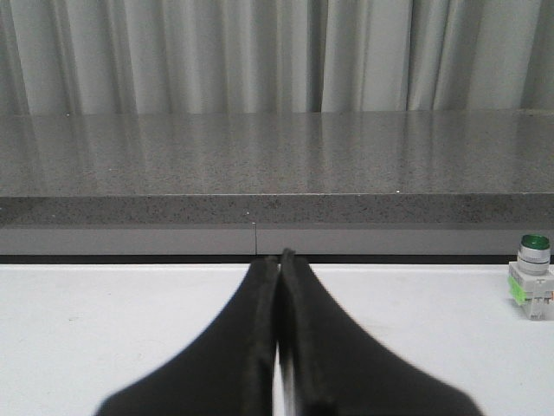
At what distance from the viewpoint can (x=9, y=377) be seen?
1.226 feet

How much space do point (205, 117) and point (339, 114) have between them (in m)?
0.346

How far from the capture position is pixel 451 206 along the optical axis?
508 mm

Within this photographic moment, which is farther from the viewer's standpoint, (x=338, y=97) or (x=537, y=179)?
(x=338, y=97)

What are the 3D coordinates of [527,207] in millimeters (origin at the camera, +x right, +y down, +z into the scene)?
(293, 22, 502)

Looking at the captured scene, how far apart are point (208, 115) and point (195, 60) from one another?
0.479ft

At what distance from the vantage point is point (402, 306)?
45.6 centimetres

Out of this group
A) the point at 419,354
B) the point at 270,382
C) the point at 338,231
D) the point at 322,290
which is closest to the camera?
the point at 270,382

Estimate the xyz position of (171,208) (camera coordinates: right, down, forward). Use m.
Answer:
(-0.132, 0.025, 0.530)

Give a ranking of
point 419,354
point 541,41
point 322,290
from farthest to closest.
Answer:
point 541,41, point 419,354, point 322,290

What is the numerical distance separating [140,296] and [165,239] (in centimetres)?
8.5

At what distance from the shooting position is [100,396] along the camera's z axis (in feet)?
1.151

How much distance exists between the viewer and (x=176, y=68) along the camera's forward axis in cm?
114.4

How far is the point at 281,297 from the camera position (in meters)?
0.109

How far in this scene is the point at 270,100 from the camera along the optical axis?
1.173 metres

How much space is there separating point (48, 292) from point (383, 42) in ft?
3.018

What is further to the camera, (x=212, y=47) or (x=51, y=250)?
(x=212, y=47)

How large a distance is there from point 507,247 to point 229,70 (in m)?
0.845

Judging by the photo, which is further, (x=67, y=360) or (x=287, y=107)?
(x=287, y=107)

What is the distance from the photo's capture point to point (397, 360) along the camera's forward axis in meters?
0.070

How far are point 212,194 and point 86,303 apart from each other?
185 mm

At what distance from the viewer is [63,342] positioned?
0.415 meters

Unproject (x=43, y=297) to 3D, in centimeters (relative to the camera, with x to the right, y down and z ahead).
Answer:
(-26.9, 12.5, 49.2)
